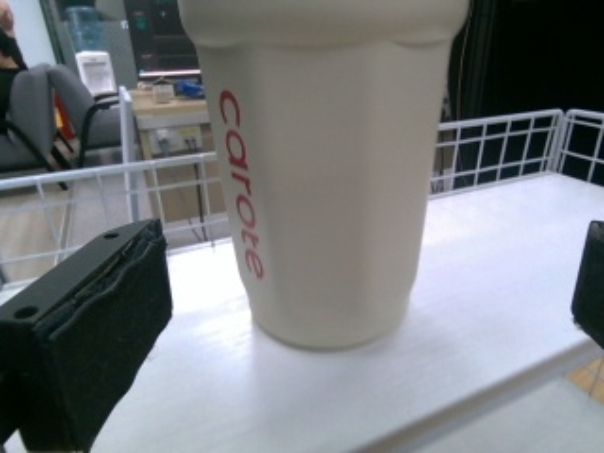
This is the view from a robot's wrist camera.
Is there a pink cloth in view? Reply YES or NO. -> NO
Work out how far the cup @ (x=325, y=170) is from the camera's viewpoint. Reply in plain English. If it isn't there, say "can't see it". -> 12.1 centimetres, roughly.
